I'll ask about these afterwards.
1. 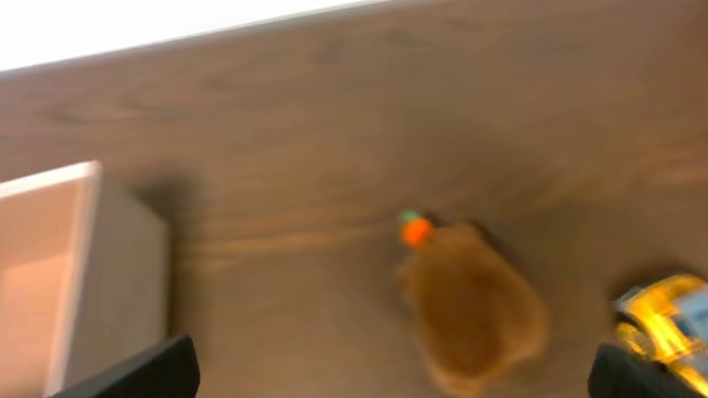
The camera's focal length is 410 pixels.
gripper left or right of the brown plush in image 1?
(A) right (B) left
B
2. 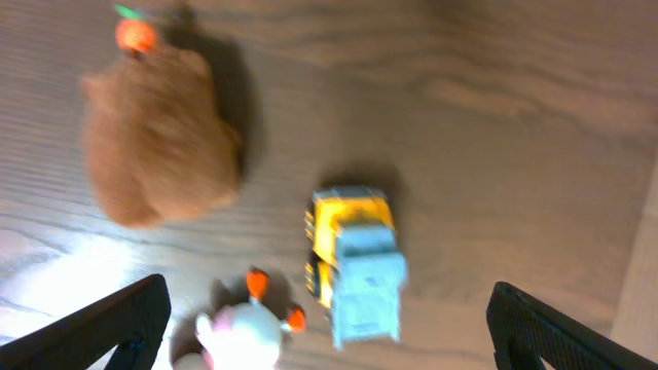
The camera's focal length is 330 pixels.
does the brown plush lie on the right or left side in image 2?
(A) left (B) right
A
